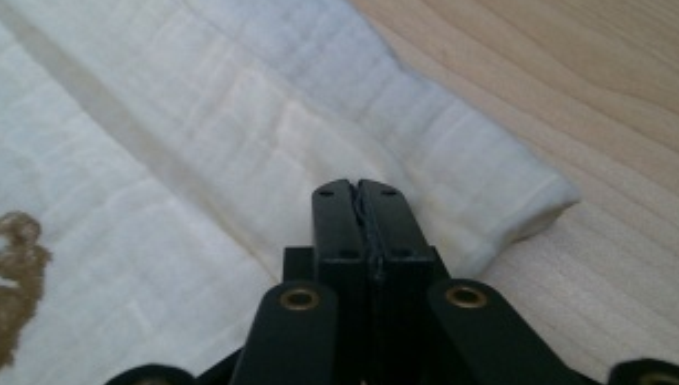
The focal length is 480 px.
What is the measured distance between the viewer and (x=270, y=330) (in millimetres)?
63

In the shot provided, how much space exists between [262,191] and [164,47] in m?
0.061

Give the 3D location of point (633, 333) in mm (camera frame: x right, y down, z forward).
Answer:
(67, 32, 113)

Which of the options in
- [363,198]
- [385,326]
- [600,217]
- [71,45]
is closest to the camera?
[385,326]

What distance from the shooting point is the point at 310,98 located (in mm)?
126

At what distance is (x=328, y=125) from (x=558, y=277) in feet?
0.219

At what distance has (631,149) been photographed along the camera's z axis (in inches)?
5.16

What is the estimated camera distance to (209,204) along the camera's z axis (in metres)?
0.115

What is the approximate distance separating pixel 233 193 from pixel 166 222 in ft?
0.055

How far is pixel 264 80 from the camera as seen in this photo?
0.431 feet

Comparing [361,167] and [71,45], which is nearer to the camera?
[361,167]

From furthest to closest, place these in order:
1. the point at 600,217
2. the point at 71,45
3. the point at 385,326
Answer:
the point at 71,45, the point at 600,217, the point at 385,326

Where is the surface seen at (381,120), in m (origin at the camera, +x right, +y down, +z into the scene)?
(0.010, -0.018, 0.120)

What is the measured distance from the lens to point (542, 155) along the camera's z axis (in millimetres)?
129

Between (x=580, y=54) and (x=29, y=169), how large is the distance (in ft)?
0.511

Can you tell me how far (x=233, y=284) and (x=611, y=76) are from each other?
0.390 feet

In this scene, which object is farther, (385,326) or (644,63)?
(644,63)

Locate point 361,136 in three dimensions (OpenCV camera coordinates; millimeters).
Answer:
(5, -14, 118)

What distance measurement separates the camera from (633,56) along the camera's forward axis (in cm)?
14.2

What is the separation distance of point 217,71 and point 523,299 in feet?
0.328

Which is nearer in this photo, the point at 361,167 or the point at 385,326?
the point at 385,326

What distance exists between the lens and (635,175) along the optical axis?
12.8cm

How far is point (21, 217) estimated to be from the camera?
0.368 ft
